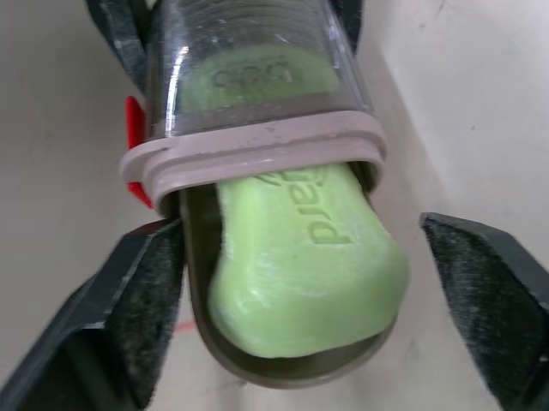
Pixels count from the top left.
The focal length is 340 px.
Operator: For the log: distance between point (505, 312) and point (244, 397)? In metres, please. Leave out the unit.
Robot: 0.073
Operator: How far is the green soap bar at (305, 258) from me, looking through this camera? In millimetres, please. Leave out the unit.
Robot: 73
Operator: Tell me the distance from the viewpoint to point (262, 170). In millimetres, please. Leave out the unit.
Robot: 77
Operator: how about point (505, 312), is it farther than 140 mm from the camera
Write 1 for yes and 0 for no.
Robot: 0
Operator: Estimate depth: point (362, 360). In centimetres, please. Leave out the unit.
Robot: 8.3
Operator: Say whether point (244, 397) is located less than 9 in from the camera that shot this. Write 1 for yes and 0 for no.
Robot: 1
